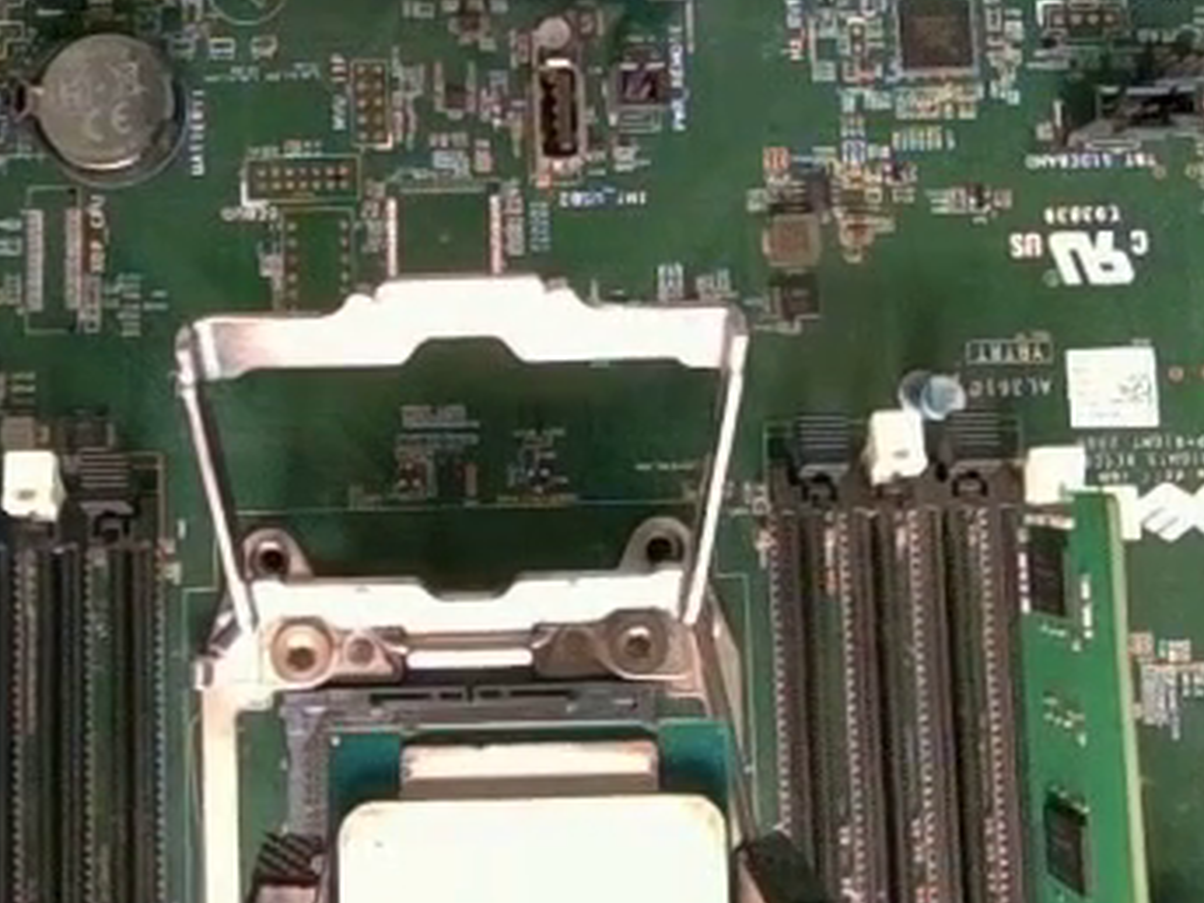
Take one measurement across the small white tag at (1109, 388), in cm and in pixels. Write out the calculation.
Physical span ≈ 1.3 cm
Endpoints: (1069, 388), (1156, 388)
Span in pixels = 1156 - 1069 = 87 px
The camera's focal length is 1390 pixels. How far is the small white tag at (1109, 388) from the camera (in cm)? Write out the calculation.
Distance = focal length * physical span / span in pixels = 1390 * 1.3 / 87 = 20.8 cm
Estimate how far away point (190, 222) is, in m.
0.203
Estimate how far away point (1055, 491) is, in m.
0.179
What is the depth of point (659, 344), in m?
0.151
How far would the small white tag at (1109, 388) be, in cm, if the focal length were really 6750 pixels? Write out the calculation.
Distance = focal length * physical span / span in pixels = 6750 * 1.3 / 87 = 100.9 cm
